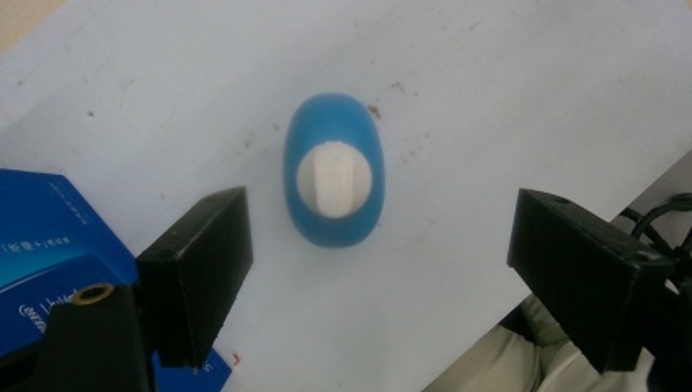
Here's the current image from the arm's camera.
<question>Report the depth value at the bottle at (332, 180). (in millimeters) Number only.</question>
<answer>145</answer>
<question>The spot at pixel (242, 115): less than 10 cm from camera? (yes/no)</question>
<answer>no</answer>
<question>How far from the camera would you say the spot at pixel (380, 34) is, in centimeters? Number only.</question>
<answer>34</answer>
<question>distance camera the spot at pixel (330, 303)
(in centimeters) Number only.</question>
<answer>34</answer>
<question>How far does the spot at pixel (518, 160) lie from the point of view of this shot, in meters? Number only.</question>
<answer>0.35</answer>
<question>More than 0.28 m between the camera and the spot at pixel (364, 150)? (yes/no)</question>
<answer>no</answer>
